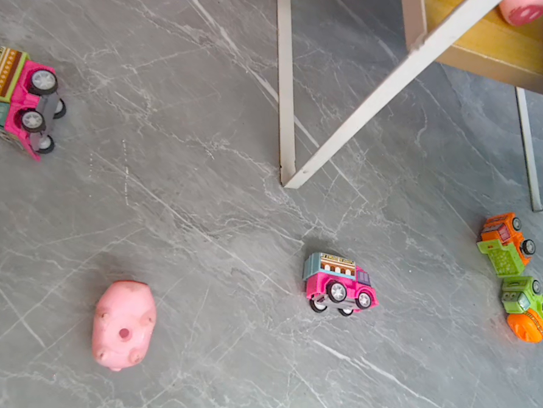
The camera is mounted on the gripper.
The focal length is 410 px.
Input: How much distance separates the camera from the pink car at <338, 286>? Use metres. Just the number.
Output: 0.275
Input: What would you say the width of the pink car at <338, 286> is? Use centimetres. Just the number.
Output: 3.4
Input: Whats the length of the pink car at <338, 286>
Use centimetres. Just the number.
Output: 4.9
